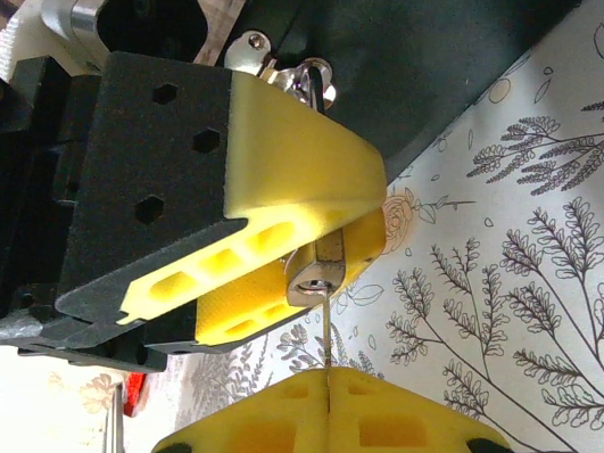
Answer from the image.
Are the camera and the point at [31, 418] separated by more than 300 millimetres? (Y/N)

Y

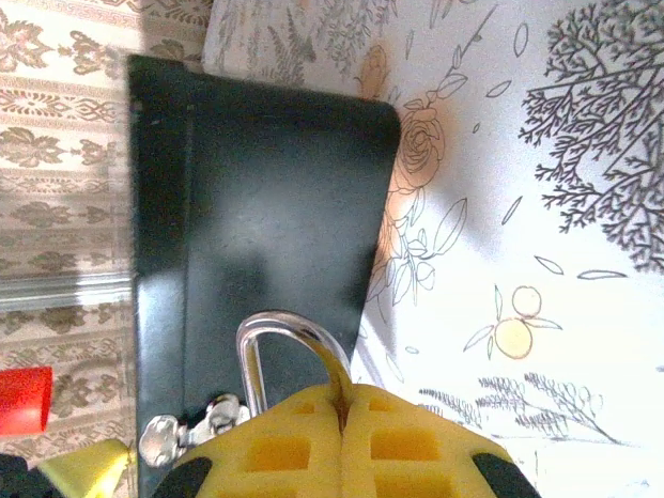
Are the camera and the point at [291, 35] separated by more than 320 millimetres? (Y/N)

N

